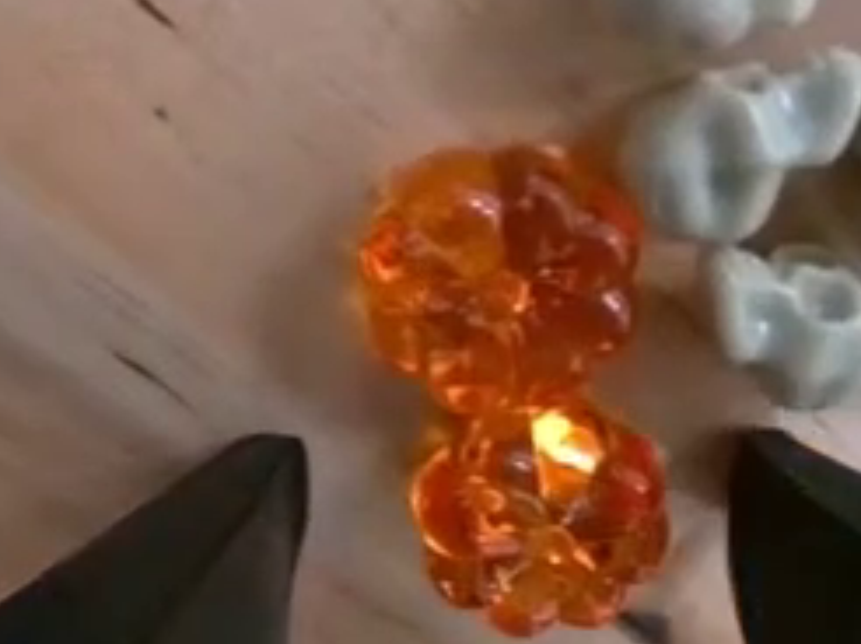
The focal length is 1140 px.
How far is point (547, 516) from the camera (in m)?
0.098
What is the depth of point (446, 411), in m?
0.098
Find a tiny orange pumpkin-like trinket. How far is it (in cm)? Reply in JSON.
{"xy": [505, 232], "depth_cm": 8.8}
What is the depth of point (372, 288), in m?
0.091
